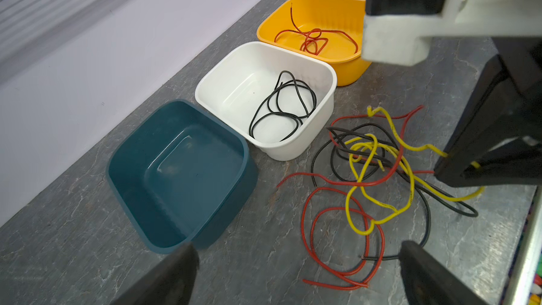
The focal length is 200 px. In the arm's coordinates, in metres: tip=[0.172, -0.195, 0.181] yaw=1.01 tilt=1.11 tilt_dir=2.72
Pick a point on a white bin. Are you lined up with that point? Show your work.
White bin: at (234, 87)
Spot straight below the gripper: (331, 280)
Gap right in the image: about -0.166 m
Gap up in the image: about 0.325 m
Image right, in the arm's axes = (cos(yaw), sin(yaw)) = (cos(1.01), sin(1.01)) = (0.532, 0.847)
Image up, in the arm's axes = (-sin(yaw), cos(yaw)) = (-0.847, 0.532)
Move = gap right * image right + gap up * image up = -0.166 * (0.532, 0.847) + 0.325 * (-0.847, 0.532) = (-0.364, 0.032) m
Target = tip + move = (0.172, -0.195) + (-0.364, 0.032) = (-0.192, -0.163) m
Length of the move = sqrt((-0.364)^2 + 0.032^2) = 0.365 m
Lined up (within 0.02 m)? 0.365 >= 0.02, so no
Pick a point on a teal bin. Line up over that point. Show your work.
Teal bin: at (182, 172)
Spot straight below the gripper: (331, 280)
Gap right in the image: about -0.247 m
Gap up in the image: about 0.157 m
Image right, in the arm's axes = (cos(yaw), sin(yaw)) = (cos(1.01), sin(1.01)) = (0.532, 0.847)
Image up, in the arm's axes = (-sin(yaw), cos(yaw)) = (-0.847, 0.532)
Move = gap right * image right + gap up * image up = -0.247 * (0.532, 0.847) + 0.157 * (-0.847, 0.532) = (-0.264, -0.126) m
Target = tip + move = (0.172, -0.195) + (-0.264, -0.126) = (-0.092, -0.321) m
Length of the move = sqrt((-0.264)^2 + (-0.126)^2) = 0.293 m
Lined up before moving (within 0.02 m)? 0.293 >= 0.02, so no
